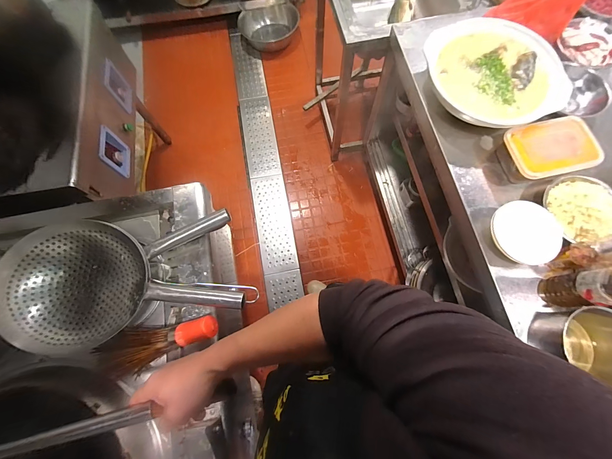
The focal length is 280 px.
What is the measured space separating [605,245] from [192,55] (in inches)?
98.75

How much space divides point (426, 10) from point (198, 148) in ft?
4.635

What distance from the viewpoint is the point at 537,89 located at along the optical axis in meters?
0.737

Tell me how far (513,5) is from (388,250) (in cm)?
106.7

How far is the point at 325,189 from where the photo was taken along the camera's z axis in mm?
1658

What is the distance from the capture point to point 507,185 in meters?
0.739

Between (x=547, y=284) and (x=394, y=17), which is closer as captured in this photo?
(x=547, y=284)

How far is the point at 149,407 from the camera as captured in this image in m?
0.370

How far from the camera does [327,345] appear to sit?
32.4 cm

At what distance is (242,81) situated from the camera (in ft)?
6.289

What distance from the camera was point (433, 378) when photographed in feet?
0.596

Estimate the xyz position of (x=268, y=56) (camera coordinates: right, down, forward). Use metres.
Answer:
(-0.276, -1.259, 2.021)

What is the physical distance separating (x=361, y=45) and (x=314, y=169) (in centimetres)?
78.7

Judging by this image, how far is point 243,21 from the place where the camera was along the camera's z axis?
1.957 metres

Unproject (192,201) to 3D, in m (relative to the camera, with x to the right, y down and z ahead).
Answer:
(-0.303, -0.074, 0.740)

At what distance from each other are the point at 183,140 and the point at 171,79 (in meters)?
0.624

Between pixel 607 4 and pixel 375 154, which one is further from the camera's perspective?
pixel 375 154

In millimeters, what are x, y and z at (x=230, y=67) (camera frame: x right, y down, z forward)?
(-555, -1199, 2056)

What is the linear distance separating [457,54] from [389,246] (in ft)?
3.122

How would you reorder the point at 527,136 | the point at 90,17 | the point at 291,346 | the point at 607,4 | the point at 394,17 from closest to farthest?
the point at 291,346 → the point at 527,136 → the point at 607,4 → the point at 90,17 → the point at 394,17

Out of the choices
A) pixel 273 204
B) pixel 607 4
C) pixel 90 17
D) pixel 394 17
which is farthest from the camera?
pixel 273 204

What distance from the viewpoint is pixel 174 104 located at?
1975mm

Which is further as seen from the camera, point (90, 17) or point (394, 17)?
point (394, 17)
